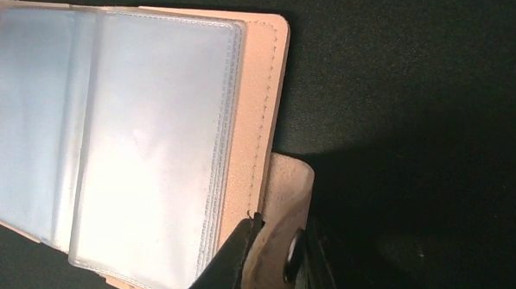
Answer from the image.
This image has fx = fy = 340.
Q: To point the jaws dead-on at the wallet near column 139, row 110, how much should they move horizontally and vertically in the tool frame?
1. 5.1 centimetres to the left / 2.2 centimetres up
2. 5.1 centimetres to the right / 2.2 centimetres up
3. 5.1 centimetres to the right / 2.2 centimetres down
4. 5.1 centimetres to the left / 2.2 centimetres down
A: 1
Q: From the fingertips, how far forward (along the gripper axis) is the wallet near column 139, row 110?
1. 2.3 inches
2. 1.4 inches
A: 2
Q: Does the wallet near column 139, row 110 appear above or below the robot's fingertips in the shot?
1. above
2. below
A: 1
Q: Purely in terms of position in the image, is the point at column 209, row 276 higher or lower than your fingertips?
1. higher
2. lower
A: 2
